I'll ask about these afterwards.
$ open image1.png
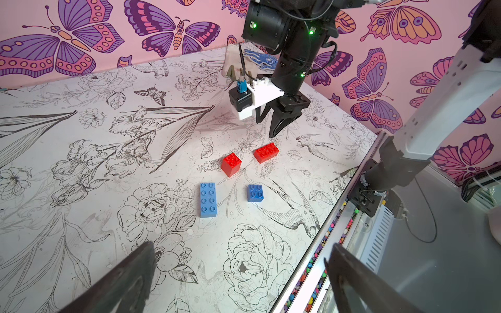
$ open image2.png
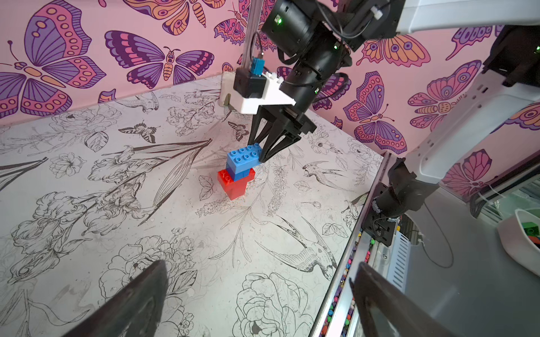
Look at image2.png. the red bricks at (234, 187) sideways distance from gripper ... 5cm left.
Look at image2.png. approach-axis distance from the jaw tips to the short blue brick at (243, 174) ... 22cm.
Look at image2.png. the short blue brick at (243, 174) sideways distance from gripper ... 3cm left.
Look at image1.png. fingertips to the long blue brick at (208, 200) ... 27cm.
